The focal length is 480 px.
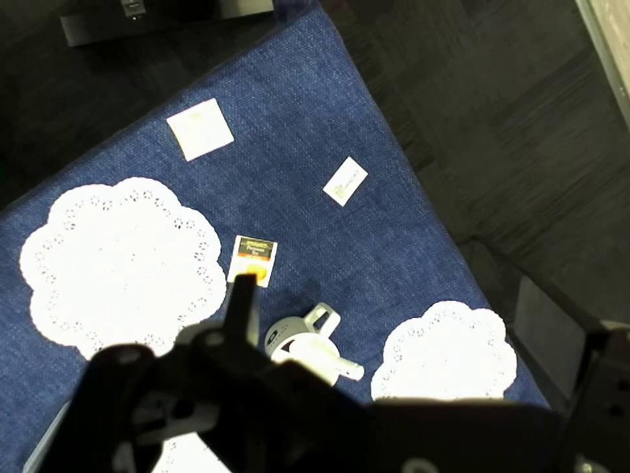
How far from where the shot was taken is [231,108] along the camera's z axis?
0.61m

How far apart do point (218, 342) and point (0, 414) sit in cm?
65.3

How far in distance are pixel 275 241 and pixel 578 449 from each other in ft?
1.97

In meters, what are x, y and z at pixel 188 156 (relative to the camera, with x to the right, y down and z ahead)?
(-0.159, -0.100, 0.599)

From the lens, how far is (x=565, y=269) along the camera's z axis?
1929 millimetres

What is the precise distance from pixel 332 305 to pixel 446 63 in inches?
45.61

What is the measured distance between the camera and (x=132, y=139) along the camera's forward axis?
572mm

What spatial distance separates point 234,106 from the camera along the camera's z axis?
60.9 cm

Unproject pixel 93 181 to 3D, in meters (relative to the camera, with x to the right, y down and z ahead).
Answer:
(-0.267, -0.066, 0.570)

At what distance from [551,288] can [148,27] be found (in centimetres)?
124.9

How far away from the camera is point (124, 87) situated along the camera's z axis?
125.8 centimetres

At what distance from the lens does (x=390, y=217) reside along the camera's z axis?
2.337 feet

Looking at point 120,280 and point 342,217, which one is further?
point 342,217

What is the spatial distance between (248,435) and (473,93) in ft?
5.60

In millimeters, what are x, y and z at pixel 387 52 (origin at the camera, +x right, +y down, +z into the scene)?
(225, -575, 1514)

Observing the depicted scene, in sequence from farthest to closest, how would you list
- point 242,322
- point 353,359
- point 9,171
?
point 9,171
point 353,359
point 242,322

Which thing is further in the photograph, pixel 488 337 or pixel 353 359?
pixel 488 337

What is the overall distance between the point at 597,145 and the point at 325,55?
159.1 cm

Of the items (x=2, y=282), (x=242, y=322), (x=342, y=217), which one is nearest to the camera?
(x=242, y=322)

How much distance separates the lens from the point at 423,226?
73.3 centimetres

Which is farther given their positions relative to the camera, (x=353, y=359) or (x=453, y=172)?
(x=453, y=172)

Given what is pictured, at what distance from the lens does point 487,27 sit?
1.59 metres

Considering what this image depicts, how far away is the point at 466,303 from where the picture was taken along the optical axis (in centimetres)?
78.7
